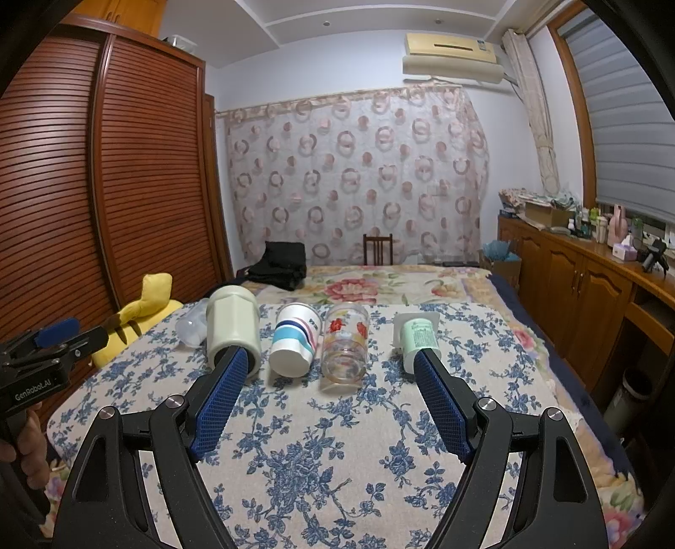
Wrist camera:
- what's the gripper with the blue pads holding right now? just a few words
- nothing, it's open
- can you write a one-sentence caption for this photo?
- a robot gripper reaches toward a row of cups and containers on a flowery cloth in a bedroom.
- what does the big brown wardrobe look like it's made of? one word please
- wood
- Roughly how far is the small green cup located at 417,340 from the blue-flowered bedspread located at 320,455 in the actual scene? Reply in plain English.
- The small green cup located at 417,340 and the blue-flowered bedspread located at 320,455 are 16.7 cm apart.
- Compute the depth difference, the small green cup located at 417,340 minus the blue-flowered bedspread located at 320,455. Reply in plain English.
- Subtracting the depth of the blue-flowered bedspread located at 320,455 from that of the small green cup located at 417,340 gives 8.4 cm.
